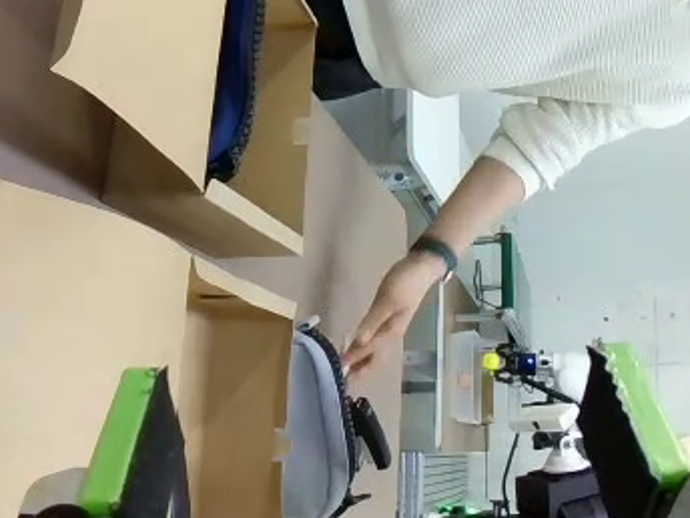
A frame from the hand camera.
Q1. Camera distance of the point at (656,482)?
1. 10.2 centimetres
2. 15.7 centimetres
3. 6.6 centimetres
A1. 1.

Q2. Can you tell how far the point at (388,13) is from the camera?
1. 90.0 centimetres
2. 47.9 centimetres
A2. 1.

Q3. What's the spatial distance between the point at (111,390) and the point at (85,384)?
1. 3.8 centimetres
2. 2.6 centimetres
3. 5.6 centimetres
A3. 2.

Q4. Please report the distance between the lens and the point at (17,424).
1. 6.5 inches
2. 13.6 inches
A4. 2.

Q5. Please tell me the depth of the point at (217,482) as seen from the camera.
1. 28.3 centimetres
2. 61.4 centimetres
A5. 2.

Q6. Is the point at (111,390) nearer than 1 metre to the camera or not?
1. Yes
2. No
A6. 1.

